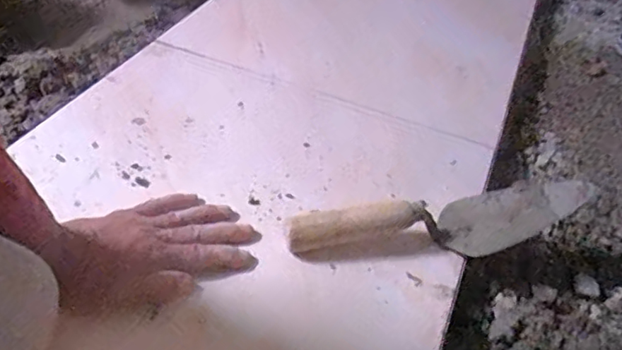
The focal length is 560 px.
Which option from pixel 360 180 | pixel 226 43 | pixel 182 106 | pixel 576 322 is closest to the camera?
pixel 576 322

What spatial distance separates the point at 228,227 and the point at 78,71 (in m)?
0.383

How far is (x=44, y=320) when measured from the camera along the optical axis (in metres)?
0.398

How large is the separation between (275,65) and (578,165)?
0.451 meters

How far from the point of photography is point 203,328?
473 millimetres

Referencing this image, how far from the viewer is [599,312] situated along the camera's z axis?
58.3cm

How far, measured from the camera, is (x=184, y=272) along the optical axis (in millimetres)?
498

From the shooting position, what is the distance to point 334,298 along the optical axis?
0.516m

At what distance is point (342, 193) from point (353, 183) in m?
0.020

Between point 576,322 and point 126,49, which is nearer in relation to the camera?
point 576,322

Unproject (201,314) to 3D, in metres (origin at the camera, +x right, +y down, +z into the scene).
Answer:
(-0.095, 0.120, 0.481)

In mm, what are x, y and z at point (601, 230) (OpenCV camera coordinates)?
(359, 69, 689)

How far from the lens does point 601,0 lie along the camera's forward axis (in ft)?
4.055

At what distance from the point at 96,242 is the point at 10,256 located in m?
0.102

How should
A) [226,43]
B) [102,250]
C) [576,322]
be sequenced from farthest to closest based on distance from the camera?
[226,43]
[576,322]
[102,250]

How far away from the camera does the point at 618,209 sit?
735 mm

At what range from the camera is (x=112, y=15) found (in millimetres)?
954

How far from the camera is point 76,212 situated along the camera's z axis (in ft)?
1.828

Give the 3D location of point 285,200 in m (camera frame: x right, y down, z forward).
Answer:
(-0.028, 0.027, 0.598)

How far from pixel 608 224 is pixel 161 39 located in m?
0.674

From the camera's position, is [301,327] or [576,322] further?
[576,322]

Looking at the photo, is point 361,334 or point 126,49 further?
point 126,49

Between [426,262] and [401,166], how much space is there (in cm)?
23.0
